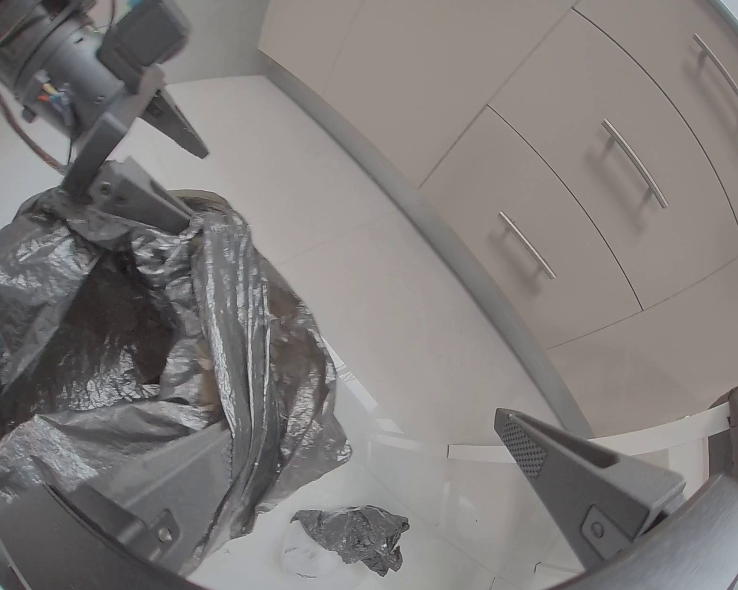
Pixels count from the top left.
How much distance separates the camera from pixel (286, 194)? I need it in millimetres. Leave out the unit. 483
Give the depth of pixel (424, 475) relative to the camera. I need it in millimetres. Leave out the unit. 357
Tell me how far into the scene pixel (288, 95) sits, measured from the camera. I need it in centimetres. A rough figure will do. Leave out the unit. 67
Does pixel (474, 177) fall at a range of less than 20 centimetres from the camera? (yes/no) no
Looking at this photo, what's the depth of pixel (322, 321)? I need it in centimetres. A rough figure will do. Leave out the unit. 41
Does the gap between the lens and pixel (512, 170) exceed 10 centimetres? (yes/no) yes
